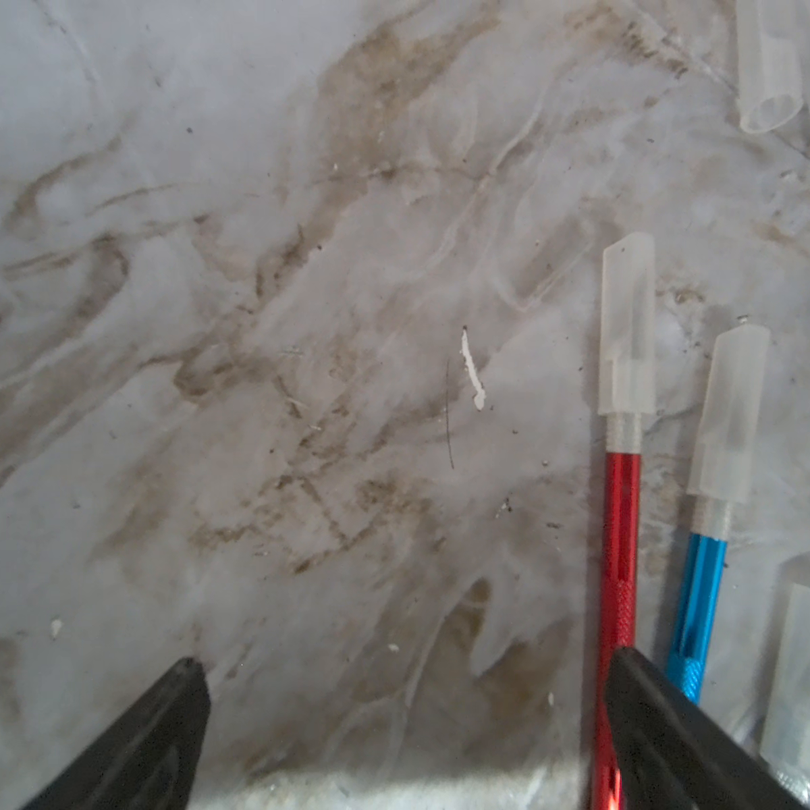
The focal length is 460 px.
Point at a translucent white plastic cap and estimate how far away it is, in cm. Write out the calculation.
Location: (727, 428)
Endpoints: (717, 498), (744, 324)
Size in pixels = √((744 - 717)² + (498 - 324)²) = 176 px
Real size ≈ 4.1 cm
Distance = focal length × real size / size in pixels = 460 × 4.1 / 176 = 10.7 cm
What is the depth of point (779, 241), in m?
0.122
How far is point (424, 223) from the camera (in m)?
0.114
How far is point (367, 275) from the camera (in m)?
0.112
